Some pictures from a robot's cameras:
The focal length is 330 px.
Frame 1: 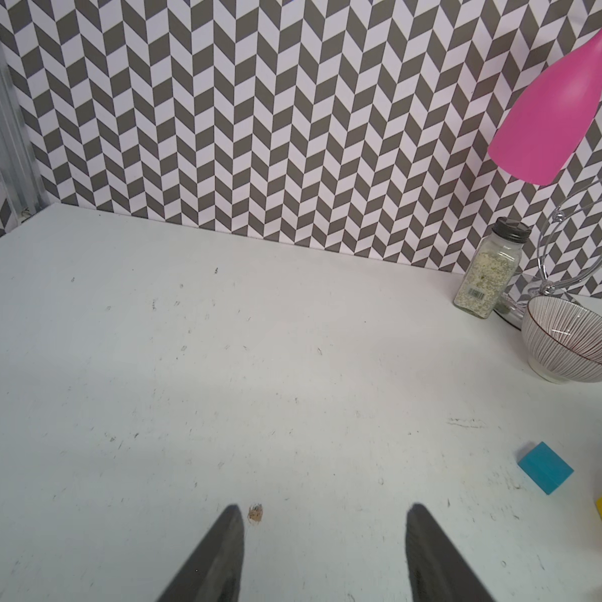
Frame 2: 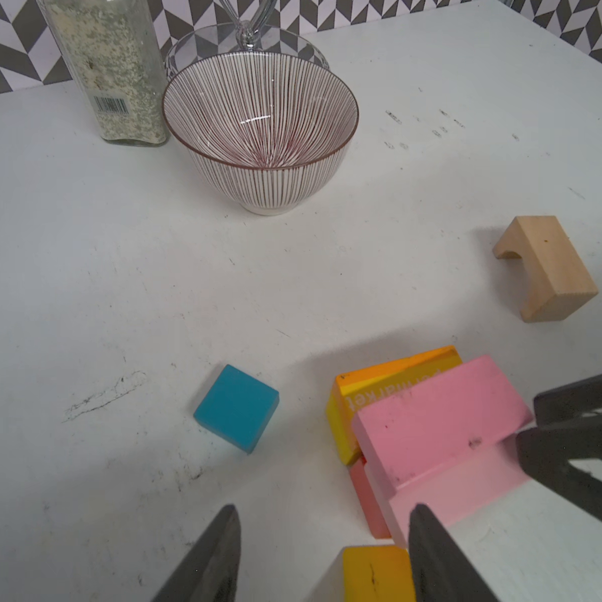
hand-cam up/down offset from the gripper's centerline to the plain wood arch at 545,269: 29 mm up.
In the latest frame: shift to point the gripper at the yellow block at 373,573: 22 mm right and 56 mm down.
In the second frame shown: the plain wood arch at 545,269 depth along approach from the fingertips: 132 mm.
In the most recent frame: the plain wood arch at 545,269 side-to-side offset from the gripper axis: 136 mm right.
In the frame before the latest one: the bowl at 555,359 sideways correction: 250 mm right.
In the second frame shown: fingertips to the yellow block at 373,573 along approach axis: 19 mm.
